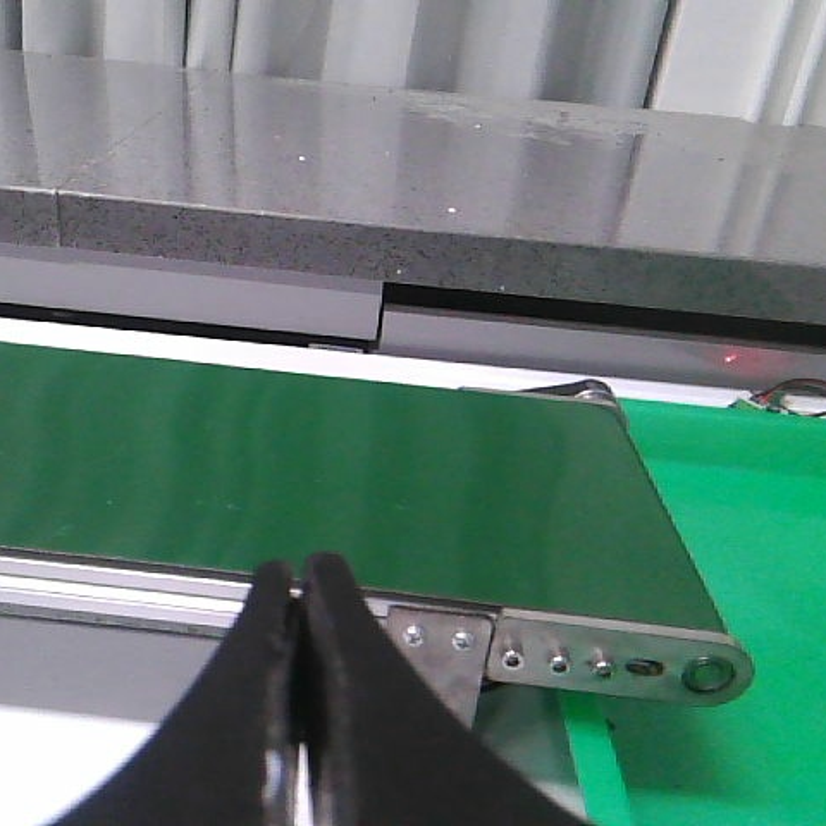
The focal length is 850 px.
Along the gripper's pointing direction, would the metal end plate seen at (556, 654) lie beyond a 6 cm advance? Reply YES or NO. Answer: YES.
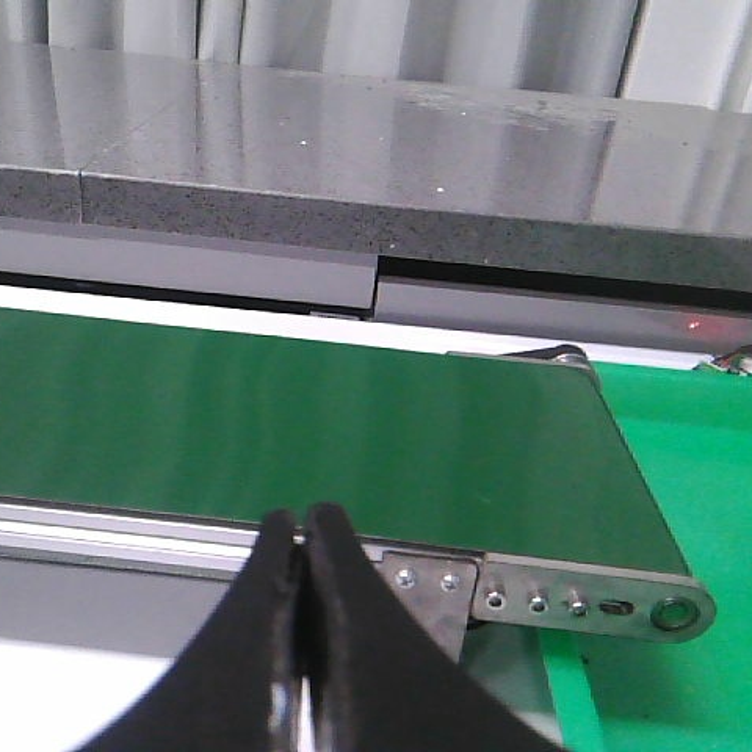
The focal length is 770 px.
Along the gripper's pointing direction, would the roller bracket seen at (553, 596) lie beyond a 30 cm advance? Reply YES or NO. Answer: NO.
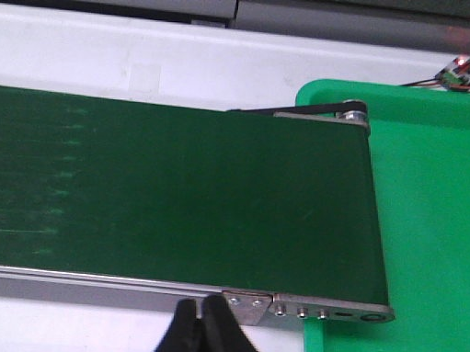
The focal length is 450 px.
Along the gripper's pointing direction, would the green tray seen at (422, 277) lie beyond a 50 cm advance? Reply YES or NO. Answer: NO.
